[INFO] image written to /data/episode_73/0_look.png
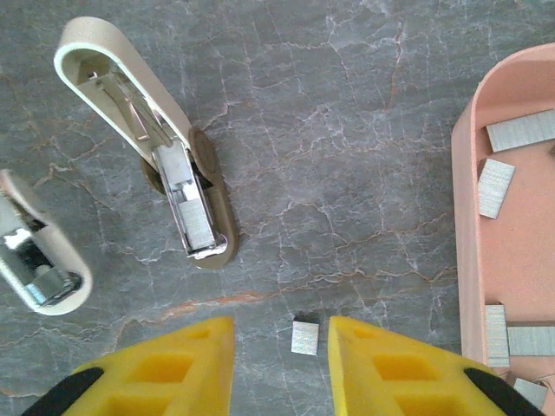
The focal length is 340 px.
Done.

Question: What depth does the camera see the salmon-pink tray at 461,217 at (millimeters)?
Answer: 133 mm

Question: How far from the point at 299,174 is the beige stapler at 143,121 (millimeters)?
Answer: 73 mm

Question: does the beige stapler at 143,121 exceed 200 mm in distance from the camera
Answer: no

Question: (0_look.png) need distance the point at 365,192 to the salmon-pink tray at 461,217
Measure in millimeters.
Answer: 42 mm

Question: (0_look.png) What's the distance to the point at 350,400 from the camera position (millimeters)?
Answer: 68 mm

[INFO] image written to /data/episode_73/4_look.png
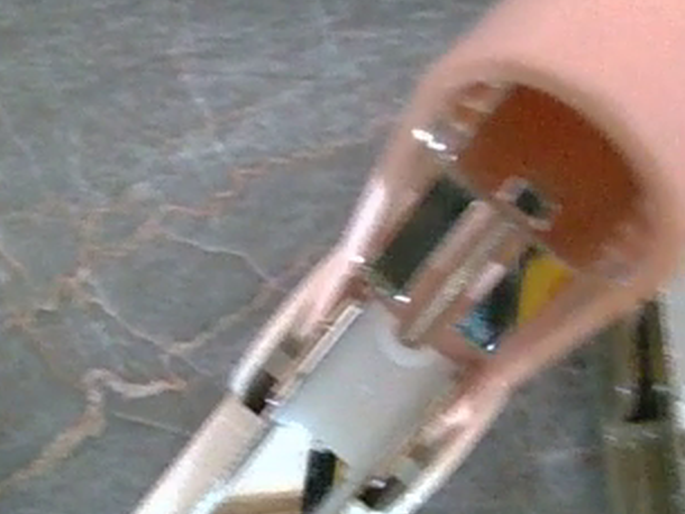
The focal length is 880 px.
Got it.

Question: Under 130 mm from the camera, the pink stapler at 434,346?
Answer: yes

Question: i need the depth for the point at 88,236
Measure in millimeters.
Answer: 131 mm

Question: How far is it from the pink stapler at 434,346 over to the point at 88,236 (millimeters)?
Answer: 58 mm

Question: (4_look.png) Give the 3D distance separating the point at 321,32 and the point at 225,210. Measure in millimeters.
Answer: 29 mm

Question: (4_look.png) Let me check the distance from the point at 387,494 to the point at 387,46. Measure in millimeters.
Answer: 62 mm

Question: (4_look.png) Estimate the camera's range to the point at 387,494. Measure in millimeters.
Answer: 110 mm

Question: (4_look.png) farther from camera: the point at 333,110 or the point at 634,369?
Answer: the point at 333,110

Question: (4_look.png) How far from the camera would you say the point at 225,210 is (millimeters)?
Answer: 129 mm

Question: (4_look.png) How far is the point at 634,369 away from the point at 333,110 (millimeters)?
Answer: 56 mm

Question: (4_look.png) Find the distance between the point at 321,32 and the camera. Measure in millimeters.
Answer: 127 mm

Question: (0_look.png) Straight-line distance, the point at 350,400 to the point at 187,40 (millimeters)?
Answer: 175 mm

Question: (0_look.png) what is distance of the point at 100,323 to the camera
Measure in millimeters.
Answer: 183 mm

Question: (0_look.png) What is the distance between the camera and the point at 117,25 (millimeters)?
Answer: 181 mm

